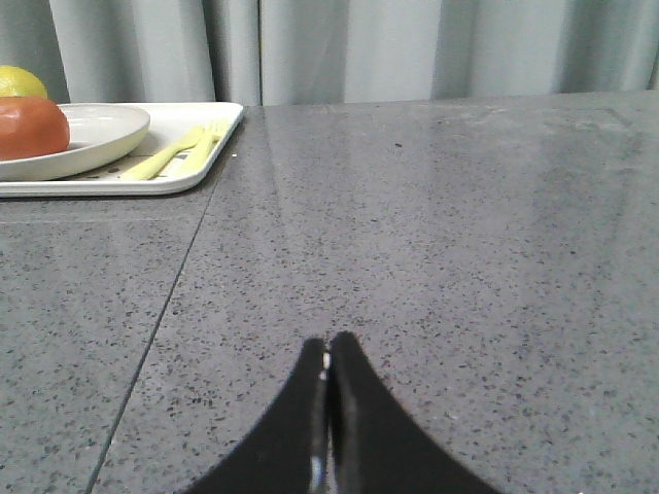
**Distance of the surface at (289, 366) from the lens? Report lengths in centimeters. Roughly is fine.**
roughly 23 cm

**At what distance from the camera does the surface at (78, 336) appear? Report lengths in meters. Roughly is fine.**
roughly 0.25 m

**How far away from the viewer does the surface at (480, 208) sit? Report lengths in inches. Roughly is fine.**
roughly 15 in

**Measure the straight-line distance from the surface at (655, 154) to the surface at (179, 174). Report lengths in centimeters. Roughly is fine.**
roughly 43 cm

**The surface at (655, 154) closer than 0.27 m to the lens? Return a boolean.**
false

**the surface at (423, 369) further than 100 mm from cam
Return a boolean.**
true

